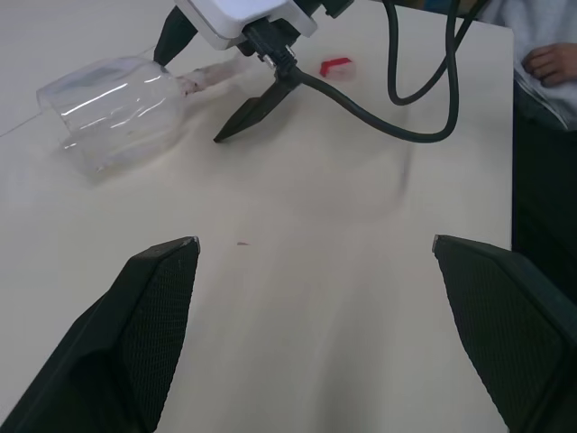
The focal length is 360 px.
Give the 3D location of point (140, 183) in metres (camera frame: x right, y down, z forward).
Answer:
(-0.111, -0.024, 0.266)

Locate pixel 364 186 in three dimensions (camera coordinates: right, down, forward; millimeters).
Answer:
(58, -22, 278)

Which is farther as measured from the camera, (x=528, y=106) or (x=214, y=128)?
(x=528, y=106)

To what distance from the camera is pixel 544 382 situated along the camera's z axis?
0.061 m

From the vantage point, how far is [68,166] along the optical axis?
27.3cm

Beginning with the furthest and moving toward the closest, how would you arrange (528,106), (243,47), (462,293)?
(528,106)
(243,47)
(462,293)

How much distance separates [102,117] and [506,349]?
276 mm

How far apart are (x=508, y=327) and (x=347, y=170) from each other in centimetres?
22.6

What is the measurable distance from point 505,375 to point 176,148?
0.275 metres

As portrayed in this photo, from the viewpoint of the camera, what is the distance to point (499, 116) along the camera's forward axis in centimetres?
36.4

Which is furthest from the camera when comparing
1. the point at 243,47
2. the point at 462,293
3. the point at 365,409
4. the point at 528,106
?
the point at 528,106

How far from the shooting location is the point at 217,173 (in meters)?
0.277

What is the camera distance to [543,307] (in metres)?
0.062

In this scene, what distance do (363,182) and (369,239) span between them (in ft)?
0.187

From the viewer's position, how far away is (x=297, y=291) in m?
0.211

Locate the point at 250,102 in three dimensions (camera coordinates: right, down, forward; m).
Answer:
(-0.031, -0.088, 0.279)

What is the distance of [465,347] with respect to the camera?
0.084m

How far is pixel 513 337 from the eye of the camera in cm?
6.8

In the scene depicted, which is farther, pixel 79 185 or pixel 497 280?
pixel 79 185

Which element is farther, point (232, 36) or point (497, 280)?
point (232, 36)

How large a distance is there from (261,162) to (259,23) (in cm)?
10.5

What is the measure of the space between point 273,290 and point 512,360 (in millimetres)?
152

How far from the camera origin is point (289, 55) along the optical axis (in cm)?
22.0
